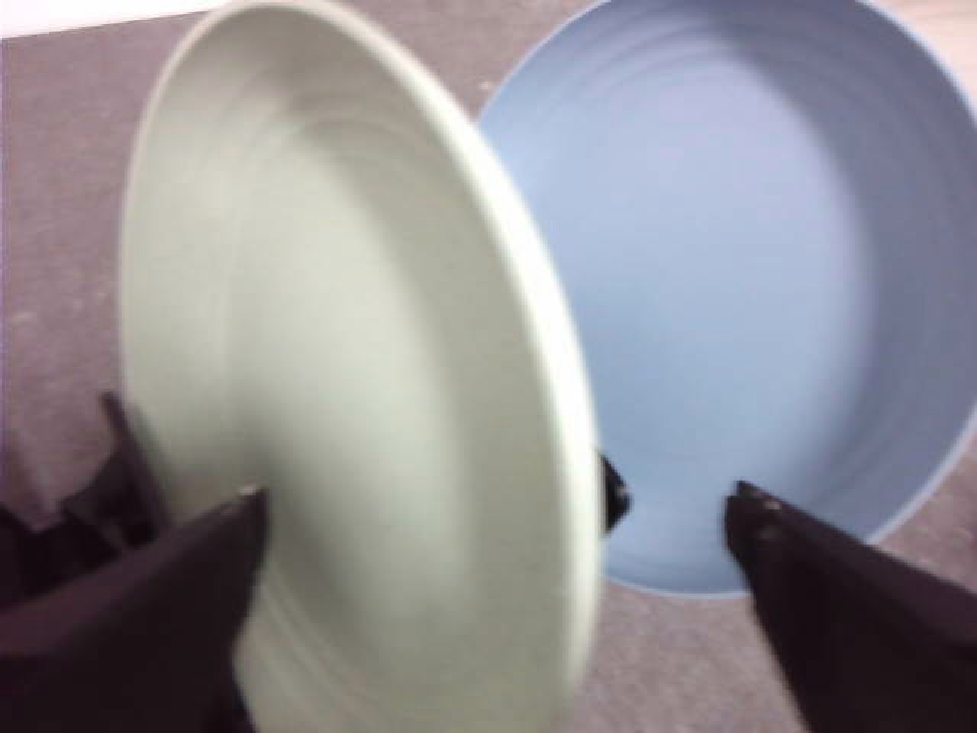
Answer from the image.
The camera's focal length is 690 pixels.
the green plate @ (353,397) lateral displacement from the jaws: left 40 millimetres
the green plate @ (353,397) ahead of fingertips along the tool axis: 62 millimetres
